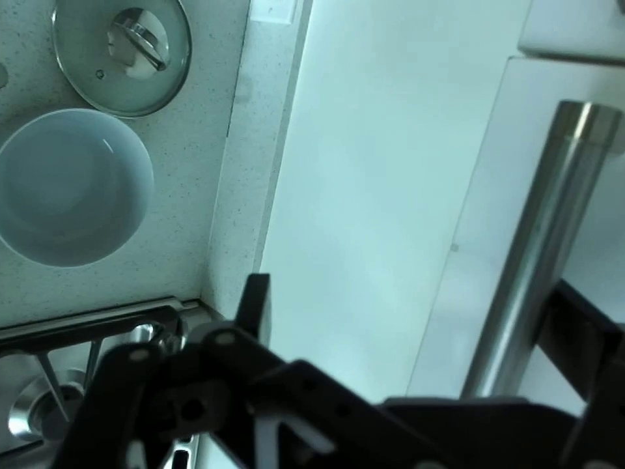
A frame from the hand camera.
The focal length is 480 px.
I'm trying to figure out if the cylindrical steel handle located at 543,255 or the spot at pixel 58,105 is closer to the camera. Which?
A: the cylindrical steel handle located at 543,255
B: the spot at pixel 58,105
A
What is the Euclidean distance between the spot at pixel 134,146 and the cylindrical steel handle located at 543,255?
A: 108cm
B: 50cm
B
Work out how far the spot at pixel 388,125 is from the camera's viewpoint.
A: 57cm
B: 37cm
A
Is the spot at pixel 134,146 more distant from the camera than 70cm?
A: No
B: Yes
A
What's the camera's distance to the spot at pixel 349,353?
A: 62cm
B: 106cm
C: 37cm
A
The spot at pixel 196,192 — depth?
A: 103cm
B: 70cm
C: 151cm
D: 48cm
B
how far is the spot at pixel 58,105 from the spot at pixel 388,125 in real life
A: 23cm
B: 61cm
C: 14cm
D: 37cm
D
